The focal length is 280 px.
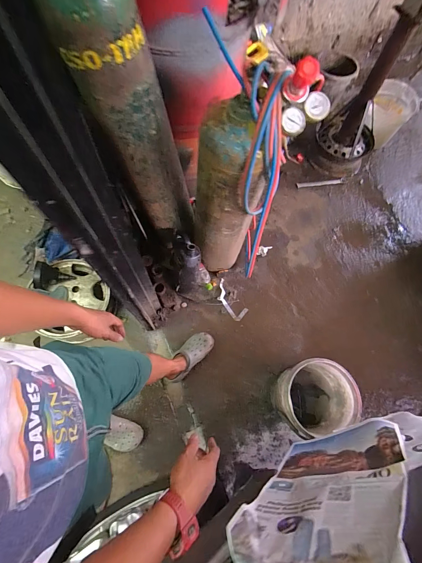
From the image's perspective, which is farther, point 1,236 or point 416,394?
point 1,236

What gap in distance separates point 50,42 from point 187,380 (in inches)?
51.35

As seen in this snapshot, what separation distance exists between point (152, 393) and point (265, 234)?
105.1 cm

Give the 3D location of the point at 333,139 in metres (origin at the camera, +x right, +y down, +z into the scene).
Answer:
(0.762, -0.882, 1.716)

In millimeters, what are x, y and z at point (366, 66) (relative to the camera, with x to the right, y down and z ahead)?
(1213, -1679, 2158)

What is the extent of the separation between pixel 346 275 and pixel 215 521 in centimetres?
136.2

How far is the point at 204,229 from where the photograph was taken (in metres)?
1.22

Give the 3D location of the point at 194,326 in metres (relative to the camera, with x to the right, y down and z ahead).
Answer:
(-0.087, 0.240, 1.466)

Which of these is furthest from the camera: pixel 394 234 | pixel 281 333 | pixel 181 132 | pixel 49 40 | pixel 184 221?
pixel 394 234

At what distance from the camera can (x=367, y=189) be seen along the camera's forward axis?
5.907ft

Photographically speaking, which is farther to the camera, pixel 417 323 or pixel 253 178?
pixel 417 323

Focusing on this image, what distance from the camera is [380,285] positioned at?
1.59m

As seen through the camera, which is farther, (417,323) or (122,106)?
(417,323)

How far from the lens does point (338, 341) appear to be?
1452 mm

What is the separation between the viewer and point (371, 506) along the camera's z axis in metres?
0.48

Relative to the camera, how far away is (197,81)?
938 mm

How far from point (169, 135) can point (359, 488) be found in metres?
1.11

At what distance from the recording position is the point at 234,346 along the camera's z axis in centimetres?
143.6

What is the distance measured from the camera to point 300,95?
0.72 meters

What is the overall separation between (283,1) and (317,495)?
4.138 feet

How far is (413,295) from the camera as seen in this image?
1.57 m

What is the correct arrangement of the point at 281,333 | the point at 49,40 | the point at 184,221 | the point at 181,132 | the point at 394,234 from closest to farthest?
the point at 49,40
the point at 181,132
the point at 184,221
the point at 281,333
the point at 394,234

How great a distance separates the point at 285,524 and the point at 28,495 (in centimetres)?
45.8
